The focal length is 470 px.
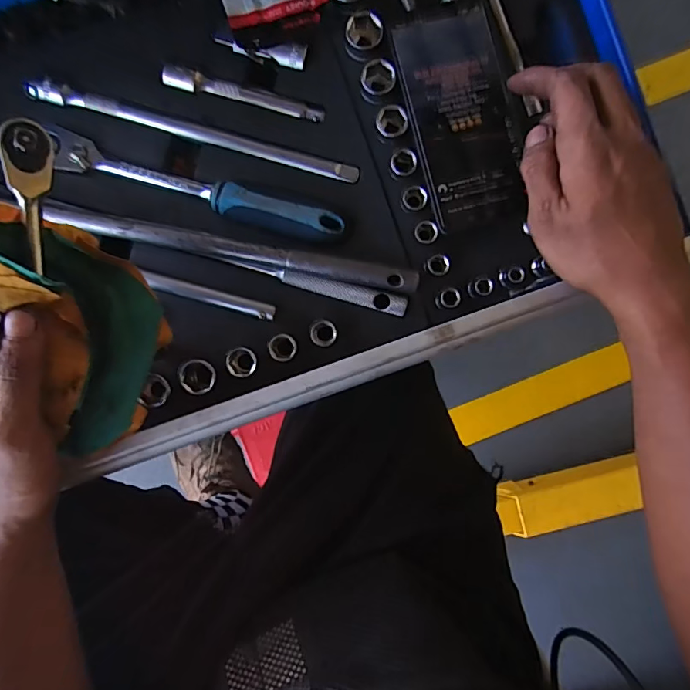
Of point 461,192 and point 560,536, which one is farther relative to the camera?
point 560,536

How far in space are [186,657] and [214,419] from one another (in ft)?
0.646

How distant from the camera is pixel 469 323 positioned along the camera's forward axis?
32.8 cm

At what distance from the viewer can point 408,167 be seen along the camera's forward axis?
0.355m

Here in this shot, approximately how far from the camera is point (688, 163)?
131.4 centimetres

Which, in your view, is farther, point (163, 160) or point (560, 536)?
point (560, 536)

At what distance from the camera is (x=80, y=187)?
1.156 feet

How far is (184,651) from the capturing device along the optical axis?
0.366m

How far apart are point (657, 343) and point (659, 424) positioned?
0.177ft

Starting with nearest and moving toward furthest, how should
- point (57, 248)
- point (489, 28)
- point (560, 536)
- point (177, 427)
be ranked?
point (57, 248) < point (177, 427) < point (489, 28) < point (560, 536)

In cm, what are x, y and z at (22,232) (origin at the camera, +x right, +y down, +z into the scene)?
(-18.6, -6.5, 27.3)

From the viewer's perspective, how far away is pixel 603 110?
28.4cm

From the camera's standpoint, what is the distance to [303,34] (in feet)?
1.183

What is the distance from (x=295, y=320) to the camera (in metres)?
0.352

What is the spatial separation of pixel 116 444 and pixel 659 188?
37.6 cm

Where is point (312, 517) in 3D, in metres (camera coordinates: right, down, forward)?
(-0.028, 0.149, 0.407)

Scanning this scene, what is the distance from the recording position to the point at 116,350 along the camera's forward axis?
0.300 metres

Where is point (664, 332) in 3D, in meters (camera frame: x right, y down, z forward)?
(0.190, -0.008, 0.281)

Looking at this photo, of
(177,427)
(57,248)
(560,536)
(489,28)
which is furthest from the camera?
(560,536)

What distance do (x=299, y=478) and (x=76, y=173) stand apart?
0.306 meters

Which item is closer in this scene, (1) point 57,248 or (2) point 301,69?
(1) point 57,248

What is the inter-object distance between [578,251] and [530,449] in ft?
3.225

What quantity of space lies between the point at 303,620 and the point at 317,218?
30.3 centimetres
